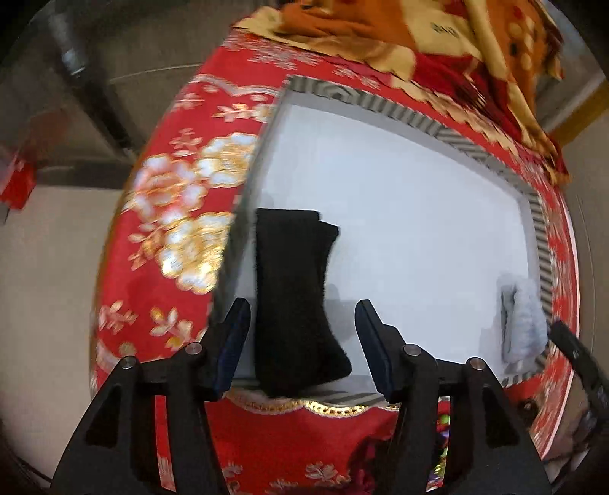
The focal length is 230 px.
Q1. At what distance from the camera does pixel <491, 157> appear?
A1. 0.176 m

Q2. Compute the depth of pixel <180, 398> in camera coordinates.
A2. 0.052 m

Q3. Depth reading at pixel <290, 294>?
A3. 0.114 m

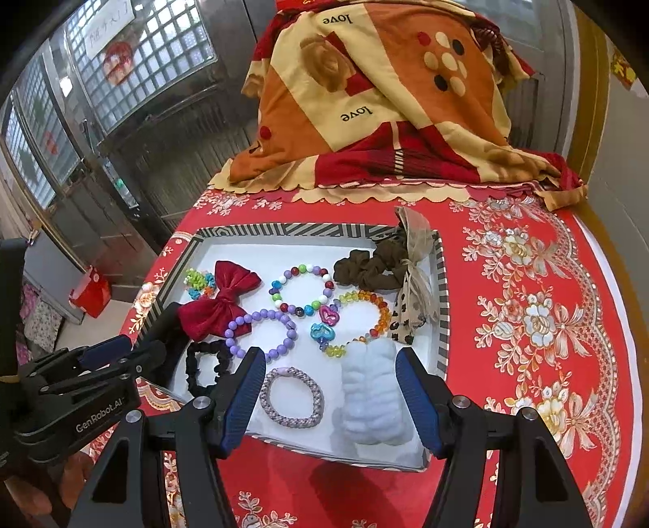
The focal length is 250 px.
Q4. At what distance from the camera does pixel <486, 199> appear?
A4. 0.312 m

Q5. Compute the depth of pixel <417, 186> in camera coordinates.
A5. 0.347 m

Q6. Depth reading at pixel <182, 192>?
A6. 0.829 m

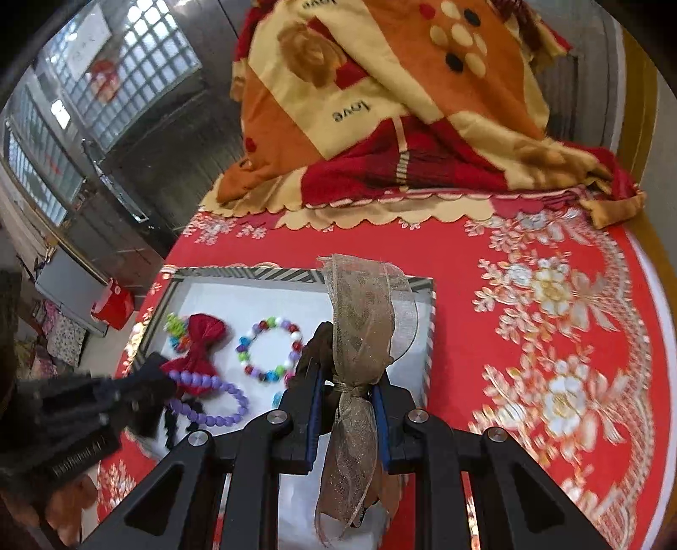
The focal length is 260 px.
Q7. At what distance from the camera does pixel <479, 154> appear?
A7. 0.264 m

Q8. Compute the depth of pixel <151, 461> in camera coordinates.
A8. 0.209 m

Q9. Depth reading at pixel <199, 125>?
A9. 0.518 m

